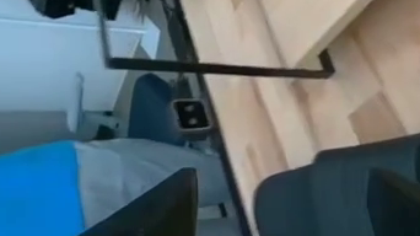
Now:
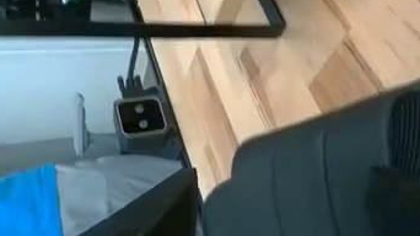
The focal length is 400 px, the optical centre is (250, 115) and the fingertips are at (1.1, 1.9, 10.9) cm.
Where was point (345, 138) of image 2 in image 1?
[392, 160]
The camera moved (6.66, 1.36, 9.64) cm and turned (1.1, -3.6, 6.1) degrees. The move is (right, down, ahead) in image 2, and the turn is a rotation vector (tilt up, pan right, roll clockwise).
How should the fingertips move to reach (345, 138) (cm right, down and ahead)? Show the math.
In image 1: (392, 160)
Lens distortion: small
Without the rotation = (392, 160) rotated by (-1.1, 3.6, -6.1) degrees = (426, 152)
Parallax in x = 426 − 345 = 81 px
Pixels from centre = 426 − 250 = 176 px
Depth = (focal length × move right − pixels from centre × move ahead) / parallax = (400 × 6.66 − 176 × 9.64) / 81 = (2664 − 1696.64) / 81 = 967.36 / 81 = 11.9 cm
Right of the camera = (x − centre x) × depth / focal length = (345 − 250) × 11.9 / 400 = 2.8 cm
Down from the camera = (y − centre y) × depth / focal length = (138 − 115) × 11.9 / 400 = 0.7 cm
From the fingertips = (right, down, depth) − fingertips = (2.8, 0.7, 11.9) − (1.1, 1.9, 10.9) = (1.7, -1.2, 1.0) cm
Would closing now pinch that exact spot? maybe
